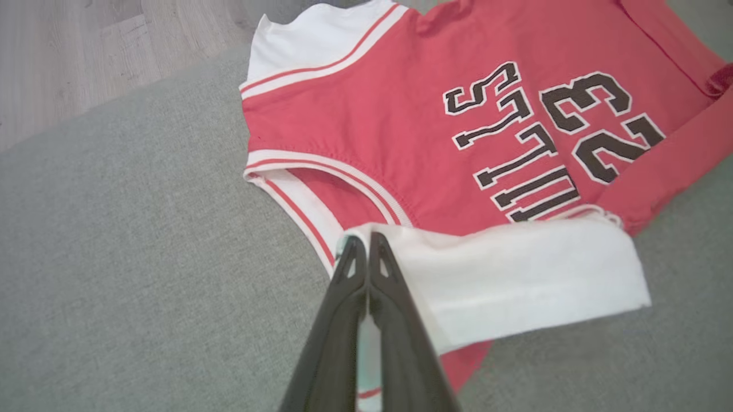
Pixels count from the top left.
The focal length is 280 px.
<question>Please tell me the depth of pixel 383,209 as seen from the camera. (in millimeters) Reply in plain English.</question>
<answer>Pixel 383,209 appears at a camera distance of 177 millimeters.</answer>
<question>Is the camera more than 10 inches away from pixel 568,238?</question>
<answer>Nope</answer>
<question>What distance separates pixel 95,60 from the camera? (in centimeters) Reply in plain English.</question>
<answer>The distance from the camera to pixel 95,60 is 71.1 centimeters.</answer>
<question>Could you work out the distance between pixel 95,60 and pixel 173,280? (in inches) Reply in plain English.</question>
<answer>The distance from pixel 95,60 to pixel 173,280 is 36.9 inches.</answer>
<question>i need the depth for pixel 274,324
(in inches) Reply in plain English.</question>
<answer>Along the camera's viewing axis, pixel 274,324 is 6.4 inches out.</answer>
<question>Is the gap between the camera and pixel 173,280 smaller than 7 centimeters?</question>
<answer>Nope</answer>
